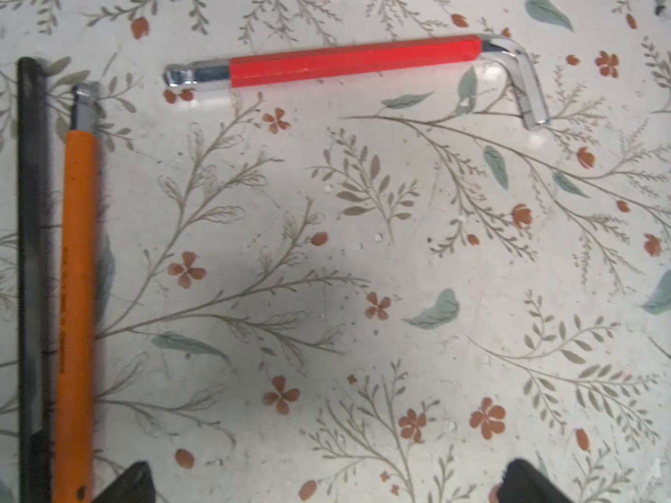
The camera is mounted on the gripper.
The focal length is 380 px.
Question: To hide the orange hex key at (x=77, y=308), which half of the photo should you cover, the left or right?
Answer: left

Question: Reading the image line by line, starting at the top like a page of text, which of the orange hex key at (x=77, y=308) or the red hex key at (x=354, y=59) comes later?
Answer: the orange hex key

Question: Suppose the red hex key at (x=354, y=59) stays put and the black rod at (x=30, y=279) gets nudged away from it. Seen from the camera, does the black rod at (x=30, y=279) slide right or left?
Answer: left

Question: In a pixel editor, which arrow, left or right, would you hold to drag a marker placed on the orange hex key at (x=77, y=308) over to the red hex key at (x=354, y=59)?
Answer: right

Question: Working up from the photo's lower edge, would the red hex key at (x=354, y=59) be met sooner than the orange hex key at (x=77, y=308)?
Answer: no

